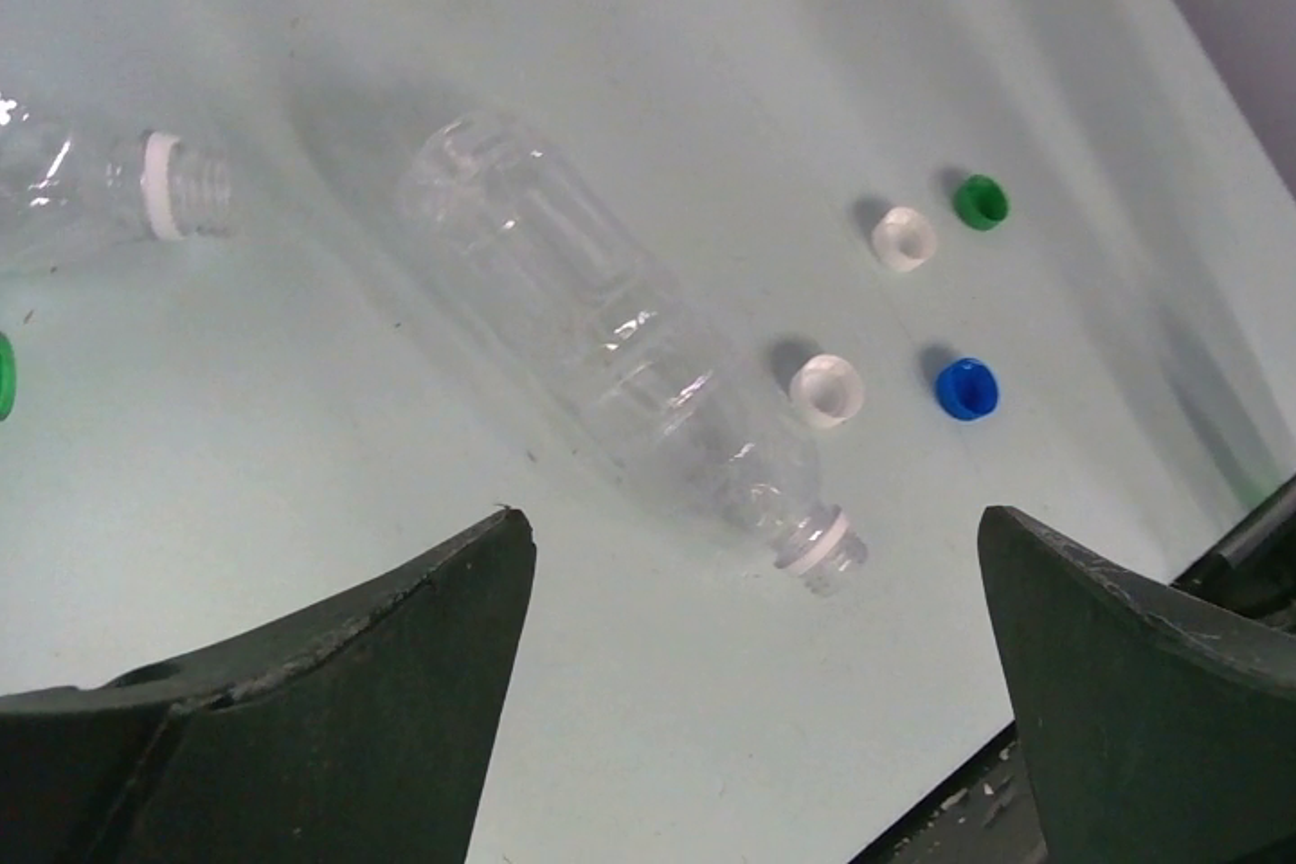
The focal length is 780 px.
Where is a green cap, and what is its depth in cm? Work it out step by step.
Pixel: (0, 341)
Edge pixels: (4, 335), (4, 418)
Span in pixels = 418 - 335 = 83 px
Real span: about 2.3 cm
Depth = focal length * real span / span in pixels = 780 * 2.3 / 83 = 21.6 cm
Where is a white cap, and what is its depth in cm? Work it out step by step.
Pixel: (827, 395)
Edge pixels: (801, 418), (852, 367)
Span in pixels = sqrt((852 - 801)^2 + (418 - 367)^2) = 72 px
Real span: about 3.4 cm
Depth = focal length * real span / span in pixels = 780 * 3.4 / 72 = 36.8 cm
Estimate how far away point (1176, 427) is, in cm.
45.5
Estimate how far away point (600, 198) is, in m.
0.34
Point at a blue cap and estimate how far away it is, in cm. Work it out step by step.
Pixel: (965, 382)
Edge pixels: (953, 363), (979, 416)
Span in pixels = sqrt((979 - 953)^2 + (416 - 363)^2) = 59 px
Real span: about 3.0 cm
Depth = focal length * real span / span in pixels = 780 * 3.0 / 59 = 39.7 cm
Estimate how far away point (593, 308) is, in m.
0.32
